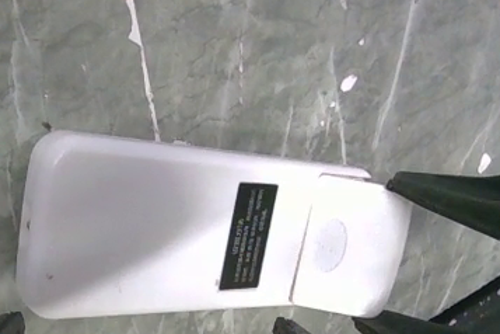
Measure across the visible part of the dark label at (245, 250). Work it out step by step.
Physical size ≈ 3.6 cm
Edges: (238, 288), (258, 184)
Size in the image = sqrt((258 - 238)^2 + (288 - 184)^2) = 106 px
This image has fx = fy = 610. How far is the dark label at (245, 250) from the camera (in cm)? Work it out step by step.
Depth = focal length * physical size / size in the image = 610 * 3.6 / 106 = 20.7 cm
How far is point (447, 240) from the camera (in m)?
0.295
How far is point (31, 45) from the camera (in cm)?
16.5
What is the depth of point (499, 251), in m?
0.324
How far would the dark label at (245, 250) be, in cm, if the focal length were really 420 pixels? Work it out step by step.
Depth = focal length * physical size / size in the image = 420 * 3.6 / 106 = 14.3 cm
